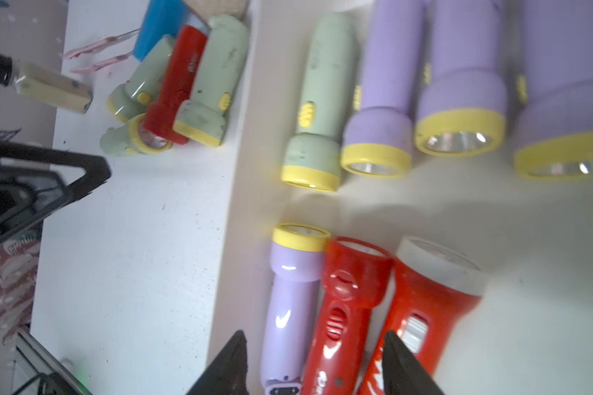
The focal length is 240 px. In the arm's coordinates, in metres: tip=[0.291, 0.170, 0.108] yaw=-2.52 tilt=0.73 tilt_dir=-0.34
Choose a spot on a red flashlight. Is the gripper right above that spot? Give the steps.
Red flashlight: at (357, 268)
Where the gripper would land: (358, 307)
Error right in the image ≈ 0.001 m
Error up in the image ≈ 0.022 m
Image right, in the arm's axes = (cos(yaw), sin(yaw)) = (cos(-2.52), sin(-2.52)) = (-0.813, -0.582)
Image up, in the arm's axes = (-sin(yaw), cos(yaw)) = (0.582, -0.813)
Move = error right × image right + error up × image up = 0.001 × (-0.813, -0.582) + 0.022 × (0.582, -0.813) = (0.012, -0.018) m
New position = tip + move = (0.291, 0.170) + (0.012, -0.018) = (0.303, 0.152) m
Length of the move = √(0.012² + (-0.018)²) = 0.022 m
Lined up (within 0.02 m)? 0.022 ≥ 0.02, so no
